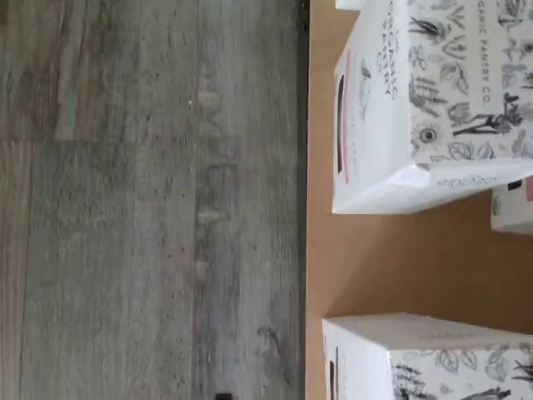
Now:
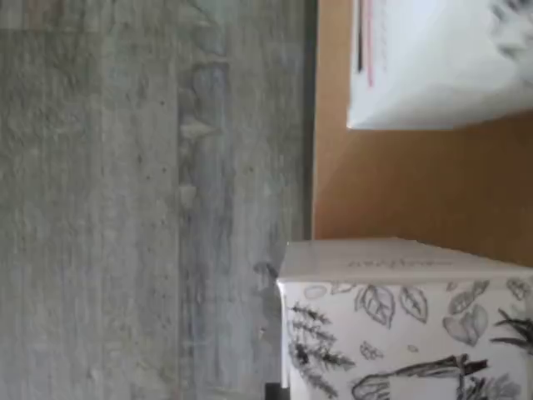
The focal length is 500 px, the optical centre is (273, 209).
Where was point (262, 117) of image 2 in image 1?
[263, 206]
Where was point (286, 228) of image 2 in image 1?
[284, 297]
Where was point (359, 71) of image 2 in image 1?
[339, 172]
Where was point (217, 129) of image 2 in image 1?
[227, 215]
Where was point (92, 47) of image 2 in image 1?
[129, 153]
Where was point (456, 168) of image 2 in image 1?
[418, 245]
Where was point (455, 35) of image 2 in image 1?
[395, 153]
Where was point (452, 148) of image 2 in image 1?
[414, 229]
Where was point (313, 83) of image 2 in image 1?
[304, 179]
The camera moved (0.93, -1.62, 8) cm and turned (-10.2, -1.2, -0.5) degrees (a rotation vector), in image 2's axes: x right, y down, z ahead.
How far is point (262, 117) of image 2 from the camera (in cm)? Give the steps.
Match in image 1: (263, 206)
Lens distortion: small
Corrected for the turn = (263, 206) rotated by (10.2, 1.2, 0.5) degrees = (274, 116)
Shift in x = 274 − 262 = 12 px
Pixels from centre = 274 − 273 = 1 px
Depth = (focal length × move right − pixels from centre × move ahead) / shift = (500 × 0.93 − 1 × 8) / 12 = (465 − 8) / 12 = 457 / 12 = 38.1 cm
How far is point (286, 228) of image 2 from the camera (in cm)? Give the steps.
Match in image 1: (284, 297)
Lens distortion: small
Corrected for the turn = (284, 297) rotated by (10.2, 1.2, 0.5) degrees = (294, 207)
Shift in y = 207 − 228 = -21 px
Pixels from centre = 207 − 209 = -2 px
Depth = (focal length × move down − pixels from centre × move ahead) / shift = (500 × (-1.62) − (-2) × 8) / (-21) = (-810 − (-16)) / (-21) = -794 / (-21) = 37.8 cm
